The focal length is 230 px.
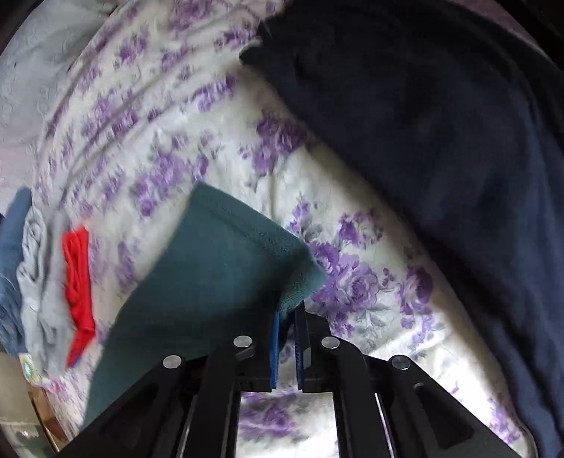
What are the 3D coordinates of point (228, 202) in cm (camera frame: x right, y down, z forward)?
(-2.8, -1.4, 11.7)

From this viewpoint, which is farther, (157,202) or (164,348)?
(157,202)

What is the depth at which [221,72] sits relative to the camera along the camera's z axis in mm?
148

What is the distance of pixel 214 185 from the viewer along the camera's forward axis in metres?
0.124

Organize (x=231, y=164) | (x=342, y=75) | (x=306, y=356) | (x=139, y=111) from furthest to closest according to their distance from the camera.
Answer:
(x=139, y=111) > (x=231, y=164) > (x=342, y=75) > (x=306, y=356)

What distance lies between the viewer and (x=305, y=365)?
61 mm

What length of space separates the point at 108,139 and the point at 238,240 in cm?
20.1

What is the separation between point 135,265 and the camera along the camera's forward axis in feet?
0.437

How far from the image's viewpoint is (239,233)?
0.109 m

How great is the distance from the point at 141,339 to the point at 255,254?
0.099 metres

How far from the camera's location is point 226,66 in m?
0.149

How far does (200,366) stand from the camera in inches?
2.53

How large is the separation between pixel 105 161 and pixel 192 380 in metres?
0.225

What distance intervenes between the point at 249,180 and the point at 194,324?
0.271 ft

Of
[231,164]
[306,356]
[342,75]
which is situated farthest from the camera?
[231,164]

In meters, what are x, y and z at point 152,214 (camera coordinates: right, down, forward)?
(-0.087, -0.011, 0.136)

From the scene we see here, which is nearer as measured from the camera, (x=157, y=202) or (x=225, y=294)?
(x=225, y=294)

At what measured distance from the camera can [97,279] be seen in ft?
0.507

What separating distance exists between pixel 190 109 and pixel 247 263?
0.126m

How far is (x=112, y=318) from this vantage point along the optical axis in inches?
5.36

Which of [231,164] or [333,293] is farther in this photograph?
[231,164]

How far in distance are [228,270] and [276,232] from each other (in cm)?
3.0

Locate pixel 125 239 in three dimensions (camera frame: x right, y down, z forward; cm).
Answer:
(-11.9, 0.7, 14.3)
